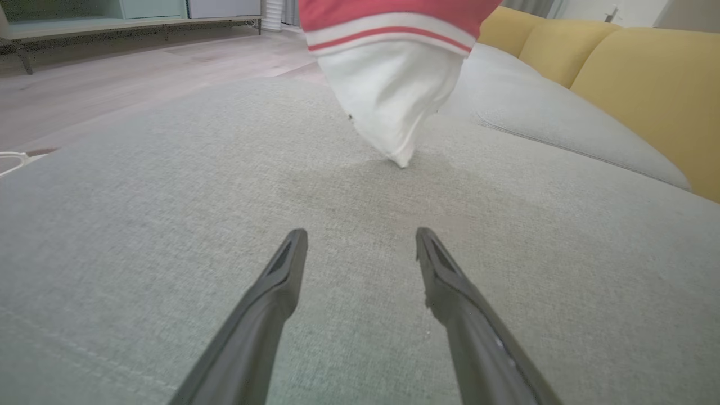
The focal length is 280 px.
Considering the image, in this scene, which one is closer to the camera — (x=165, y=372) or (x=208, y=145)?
(x=165, y=372)

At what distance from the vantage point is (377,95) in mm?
214

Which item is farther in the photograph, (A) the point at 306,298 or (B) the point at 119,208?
(B) the point at 119,208

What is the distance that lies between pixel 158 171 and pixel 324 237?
14.1cm

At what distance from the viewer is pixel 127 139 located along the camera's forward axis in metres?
0.24

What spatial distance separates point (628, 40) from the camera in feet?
3.46

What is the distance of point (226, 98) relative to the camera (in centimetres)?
34.0

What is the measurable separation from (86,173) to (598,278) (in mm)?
385

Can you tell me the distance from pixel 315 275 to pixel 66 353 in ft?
0.39

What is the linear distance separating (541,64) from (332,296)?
7.326 feet

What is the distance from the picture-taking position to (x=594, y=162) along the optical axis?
0.37 metres

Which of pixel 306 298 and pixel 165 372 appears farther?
pixel 306 298

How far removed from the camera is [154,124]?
0.27m

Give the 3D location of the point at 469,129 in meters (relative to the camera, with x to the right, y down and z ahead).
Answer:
(0.153, -0.119, 0.381)

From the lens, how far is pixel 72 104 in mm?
978

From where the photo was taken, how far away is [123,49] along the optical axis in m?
1.55

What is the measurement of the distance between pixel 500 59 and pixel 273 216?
1716 mm

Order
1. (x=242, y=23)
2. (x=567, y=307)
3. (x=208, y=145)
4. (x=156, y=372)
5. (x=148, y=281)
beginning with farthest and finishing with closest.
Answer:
(x=242, y=23) → (x=208, y=145) → (x=567, y=307) → (x=148, y=281) → (x=156, y=372)

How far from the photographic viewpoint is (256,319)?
0.225 feet

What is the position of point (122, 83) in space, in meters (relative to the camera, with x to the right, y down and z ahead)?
(-1.070, -0.591, 1.186)

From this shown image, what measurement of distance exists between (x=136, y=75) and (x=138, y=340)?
1688 mm

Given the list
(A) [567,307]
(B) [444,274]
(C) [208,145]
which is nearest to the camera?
(B) [444,274]

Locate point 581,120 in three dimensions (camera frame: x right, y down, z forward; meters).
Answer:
(0.562, -0.240, 0.676)
